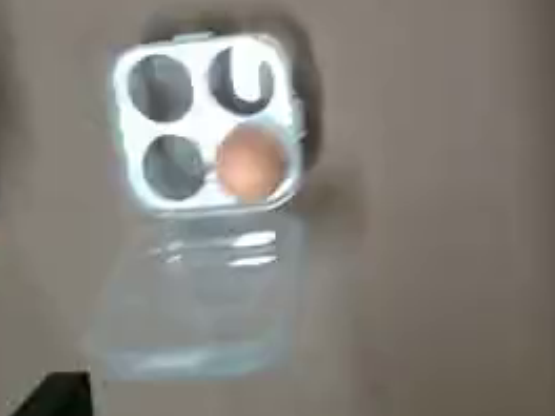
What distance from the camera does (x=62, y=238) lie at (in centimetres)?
54.5

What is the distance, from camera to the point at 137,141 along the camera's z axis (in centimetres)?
48.7

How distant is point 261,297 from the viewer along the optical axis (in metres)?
0.45

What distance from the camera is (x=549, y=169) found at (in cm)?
47.1

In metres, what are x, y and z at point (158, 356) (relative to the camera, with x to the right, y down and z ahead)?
(-0.055, 0.070, 0.409)

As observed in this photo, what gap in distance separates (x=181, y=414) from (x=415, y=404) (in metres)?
0.16

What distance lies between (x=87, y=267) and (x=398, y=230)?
0.20 meters

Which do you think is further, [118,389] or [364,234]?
[118,389]

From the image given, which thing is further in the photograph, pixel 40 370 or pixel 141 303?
pixel 40 370

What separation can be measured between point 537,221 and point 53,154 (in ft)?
0.99

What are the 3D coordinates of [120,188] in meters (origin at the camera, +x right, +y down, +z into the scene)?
(-0.096, -0.014, 0.527)

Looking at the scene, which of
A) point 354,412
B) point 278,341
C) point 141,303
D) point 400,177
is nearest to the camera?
point 278,341

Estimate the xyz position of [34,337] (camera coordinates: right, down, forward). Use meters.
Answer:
(-0.158, 0.083, 0.572)

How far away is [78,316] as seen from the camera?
56.1 cm

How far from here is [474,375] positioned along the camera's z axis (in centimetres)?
52.2

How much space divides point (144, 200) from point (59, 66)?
3.91 inches

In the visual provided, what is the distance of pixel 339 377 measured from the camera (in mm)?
540

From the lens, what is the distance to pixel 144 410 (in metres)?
0.57

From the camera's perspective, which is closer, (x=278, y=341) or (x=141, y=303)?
(x=278, y=341)

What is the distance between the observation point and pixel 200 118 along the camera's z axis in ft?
1.56

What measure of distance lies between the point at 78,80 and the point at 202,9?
90 mm

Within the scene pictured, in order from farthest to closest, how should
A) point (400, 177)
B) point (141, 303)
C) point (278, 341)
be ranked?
1. point (400, 177)
2. point (141, 303)
3. point (278, 341)

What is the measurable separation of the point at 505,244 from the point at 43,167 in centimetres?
29.2
